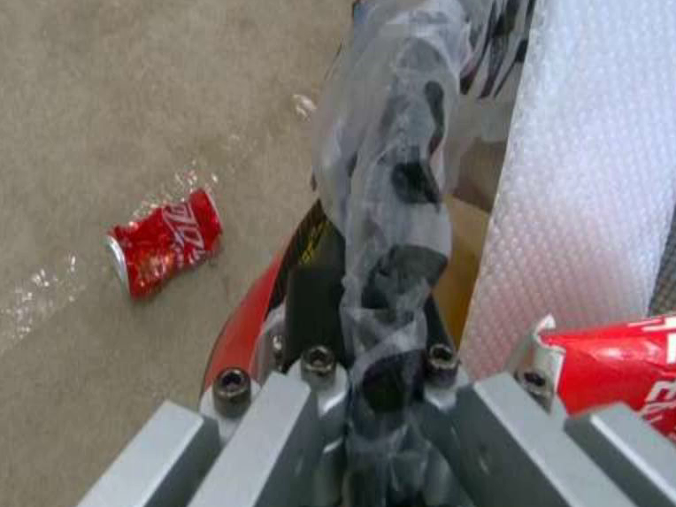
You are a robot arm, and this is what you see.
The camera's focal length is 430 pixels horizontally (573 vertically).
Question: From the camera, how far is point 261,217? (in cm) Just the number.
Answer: 58.2

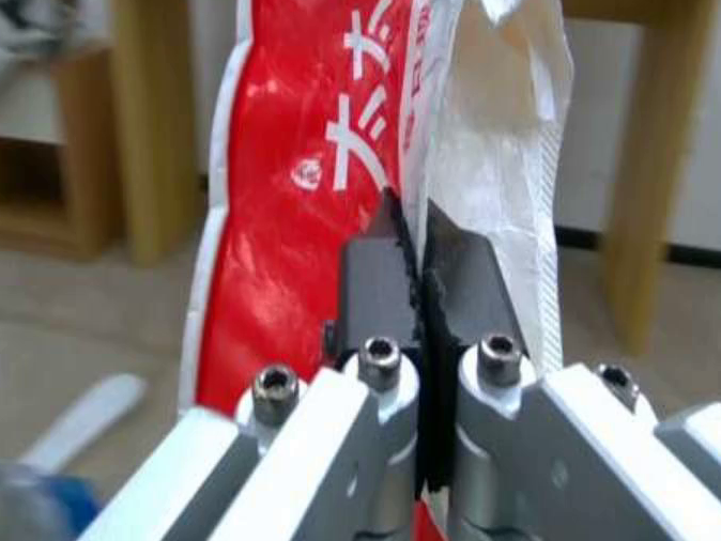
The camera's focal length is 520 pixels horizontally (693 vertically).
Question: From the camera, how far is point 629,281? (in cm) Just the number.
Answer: 140.8

